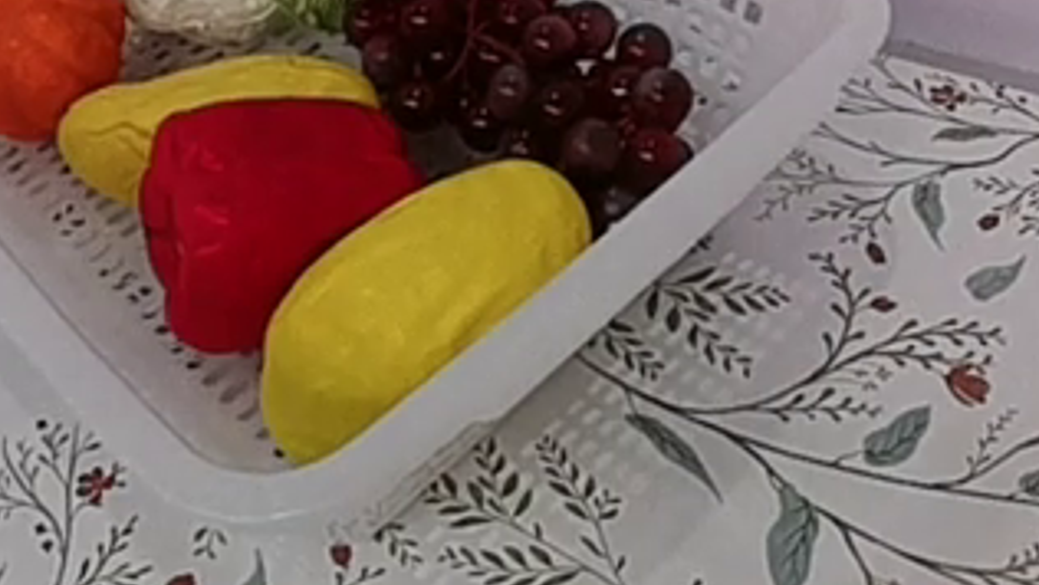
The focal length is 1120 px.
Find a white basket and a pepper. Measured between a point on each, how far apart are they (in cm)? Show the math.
White basket: pixel (774, 14), depth ≈ 36.0 cm
Pepper: pixel (254, 182), depth ≈ 32.9 cm
Gap across the image ≈ 17.3 cm
Depth gap = 36.0 - 32.9 = 3.1 cm
Distance = sqrt(gap across the image^2 + depth gap^2) = sqrt(17.3^2 + 3.1^2) = 17.6 cm
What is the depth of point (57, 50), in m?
0.395
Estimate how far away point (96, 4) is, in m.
0.408
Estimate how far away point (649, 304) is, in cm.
38.1
